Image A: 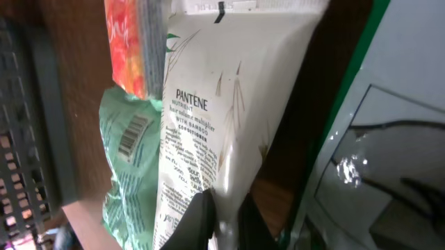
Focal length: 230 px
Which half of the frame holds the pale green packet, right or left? Left
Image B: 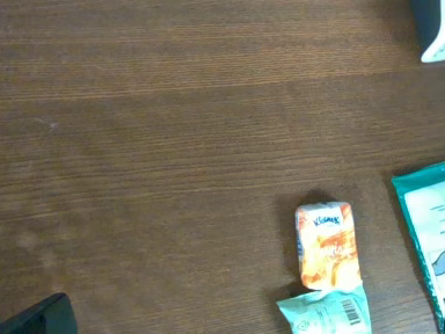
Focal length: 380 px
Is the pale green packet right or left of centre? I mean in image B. Right
